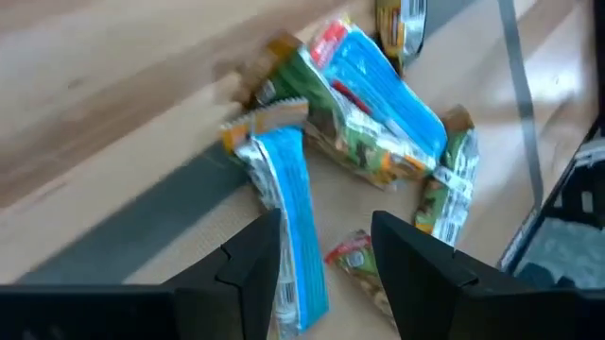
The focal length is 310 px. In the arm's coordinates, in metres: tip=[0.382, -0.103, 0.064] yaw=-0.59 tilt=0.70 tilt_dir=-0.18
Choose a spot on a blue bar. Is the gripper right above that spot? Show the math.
Blue bar: pixel (294, 197)
Where the gripper would land: (287, 212)
Gap right in the picture ≈ 0.003 m
Gap up in the picture ≈ 0.006 m
Picture right, in the arm's axes = (cos(yaw), sin(yaw)) = (cos(-0.59), sin(-0.59)) = (0.831, -0.556)
Picture up, in the arm's axes = (-sin(yaw), cos(yaw)) = (0.556, 0.831)
Move = gap right · picture right + gap up · picture up = 0.003 · (0.831, -0.556) + 0.006 · (0.556, 0.831) = (0.006, 0.003) m
Target = tip + move = (0.382, -0.103) + (0.006, 0.003) = (0.388, -0.100) m
Length of the move = √(0.006² + 0.003²) = 0.007 m
Lined up (within 0.02 m)? 0.007 < 0.02, so yes
